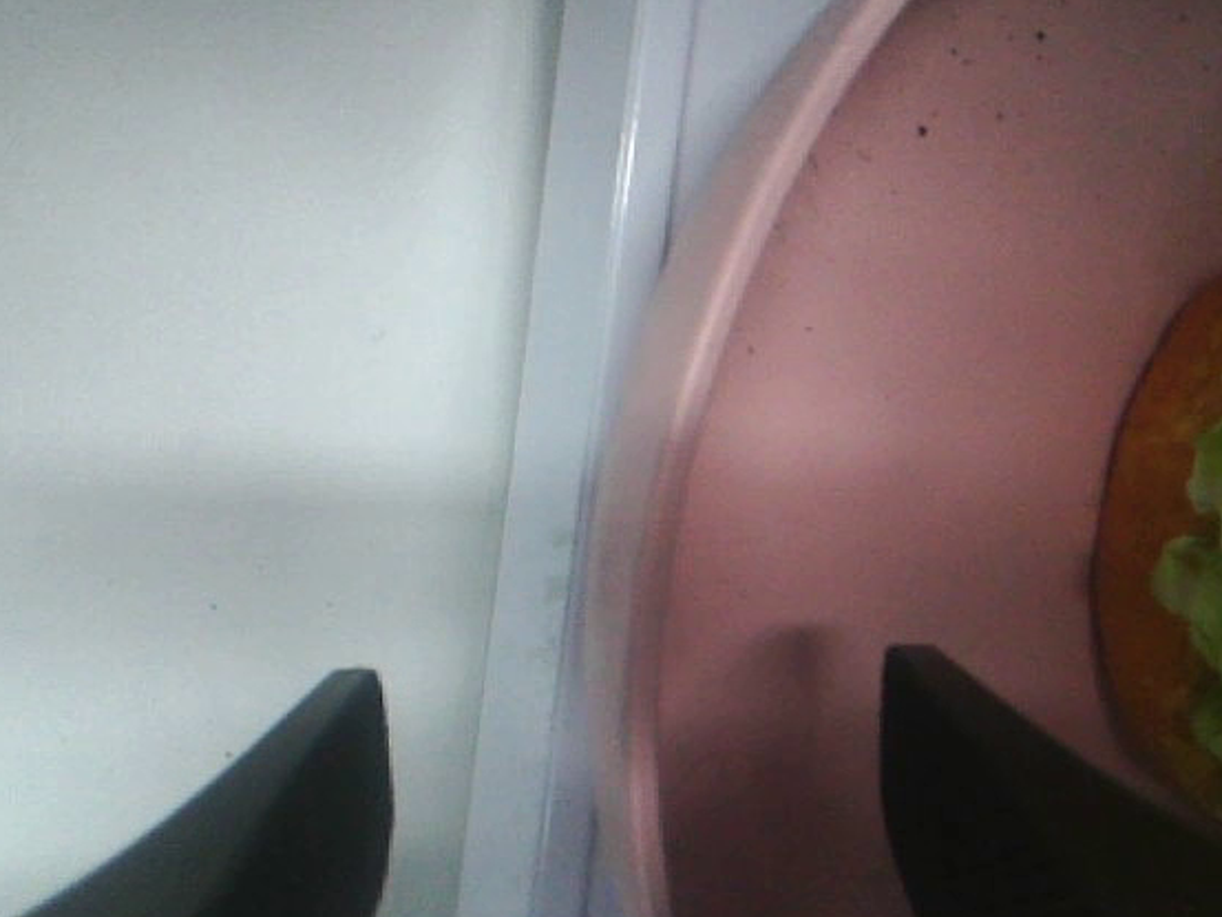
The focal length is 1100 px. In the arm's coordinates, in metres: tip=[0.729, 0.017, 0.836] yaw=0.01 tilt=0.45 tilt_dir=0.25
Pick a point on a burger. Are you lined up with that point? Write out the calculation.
Burger: at (1220, 531)
Spot straight below the gripper: (639, 785)
Gap right in the image ≈ 0.078 m
Gap up in the image ≈ 0.022 m
Image right, in the arm's axes = (cos(yaw), sin(yaw)) = (cos(0.01), sin(0.01)) = (1.000, 0.010)
Image up, in the arm's axes = (-sin(yaw), cos(yaw)) = (-0.010, 1.000)
Move = gap right * image right + gap up * image up = 0.078 * (1.000, 0.010) + 0.022 * (-0.010, 1.000) = (0.078, 0.023) m
Target = tip + move = (0.729, 0.017) + (0.078, 0.023) = (0.807, 0.040) m
Distance to move = sqrt(0.078^2 + 0.023^2) = 0.081 m
Lined up (within 0.02 m)? 0.081 >= 0.02, so no
